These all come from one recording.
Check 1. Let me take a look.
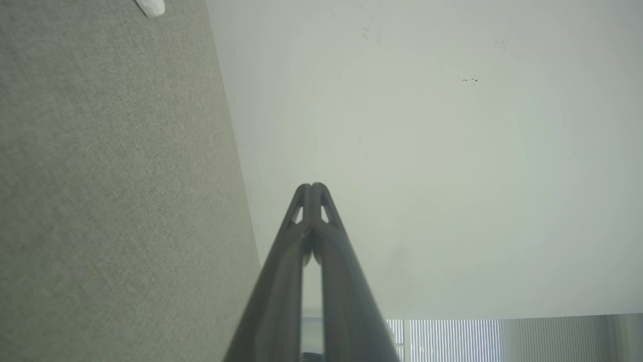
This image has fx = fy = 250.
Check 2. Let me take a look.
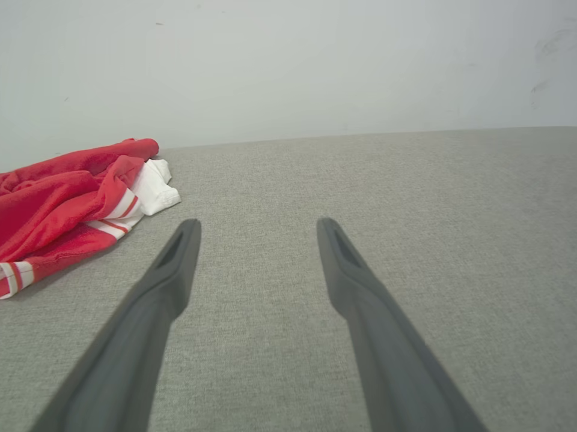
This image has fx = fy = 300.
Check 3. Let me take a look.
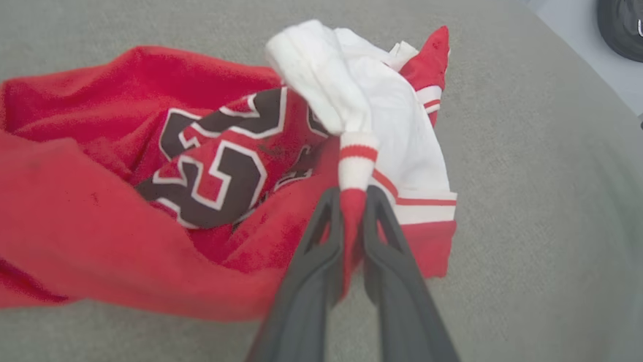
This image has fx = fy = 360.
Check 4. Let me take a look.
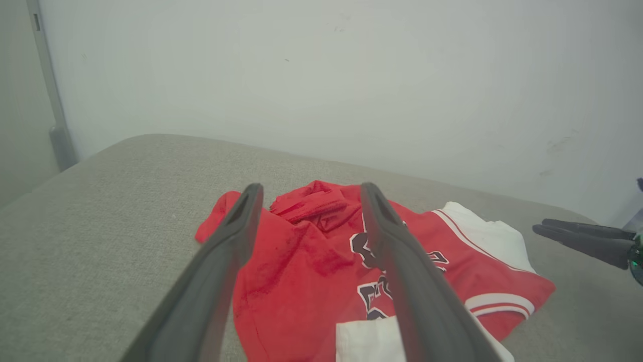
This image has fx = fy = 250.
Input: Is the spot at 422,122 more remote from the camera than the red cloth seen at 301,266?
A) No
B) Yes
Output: B)
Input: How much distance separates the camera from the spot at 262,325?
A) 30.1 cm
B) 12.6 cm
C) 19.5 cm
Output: C)
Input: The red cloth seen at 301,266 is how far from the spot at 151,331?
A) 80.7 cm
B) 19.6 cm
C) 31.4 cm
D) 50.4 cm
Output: B)
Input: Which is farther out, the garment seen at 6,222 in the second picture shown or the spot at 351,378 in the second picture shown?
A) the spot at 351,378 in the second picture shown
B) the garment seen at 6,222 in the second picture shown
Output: B)
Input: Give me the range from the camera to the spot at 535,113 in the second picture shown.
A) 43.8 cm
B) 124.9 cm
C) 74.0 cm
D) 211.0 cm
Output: C)
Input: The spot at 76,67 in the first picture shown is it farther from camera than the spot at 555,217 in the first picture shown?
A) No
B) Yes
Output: A)
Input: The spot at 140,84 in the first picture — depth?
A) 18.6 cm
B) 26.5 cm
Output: A)
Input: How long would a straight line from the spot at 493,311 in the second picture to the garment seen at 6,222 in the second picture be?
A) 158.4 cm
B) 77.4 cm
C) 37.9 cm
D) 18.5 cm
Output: C)
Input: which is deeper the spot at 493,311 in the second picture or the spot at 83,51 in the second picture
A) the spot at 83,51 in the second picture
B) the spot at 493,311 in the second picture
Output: A)
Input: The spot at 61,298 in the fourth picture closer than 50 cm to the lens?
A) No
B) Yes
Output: B)
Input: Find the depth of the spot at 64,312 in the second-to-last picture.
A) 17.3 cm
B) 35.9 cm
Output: A)
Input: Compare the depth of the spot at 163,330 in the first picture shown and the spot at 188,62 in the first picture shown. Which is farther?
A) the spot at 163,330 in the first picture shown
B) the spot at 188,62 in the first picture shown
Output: B)
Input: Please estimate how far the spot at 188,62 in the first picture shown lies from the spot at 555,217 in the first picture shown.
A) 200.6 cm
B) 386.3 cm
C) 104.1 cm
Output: C)
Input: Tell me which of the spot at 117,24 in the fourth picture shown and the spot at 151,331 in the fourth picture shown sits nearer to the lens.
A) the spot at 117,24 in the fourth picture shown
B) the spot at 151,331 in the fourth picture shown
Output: B)
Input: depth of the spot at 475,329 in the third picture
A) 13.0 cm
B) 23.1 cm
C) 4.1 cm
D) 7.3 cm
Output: B)
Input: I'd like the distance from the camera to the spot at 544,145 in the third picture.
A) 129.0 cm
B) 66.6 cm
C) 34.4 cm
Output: C)
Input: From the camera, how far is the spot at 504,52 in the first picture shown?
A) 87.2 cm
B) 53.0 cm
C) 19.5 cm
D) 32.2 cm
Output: B)
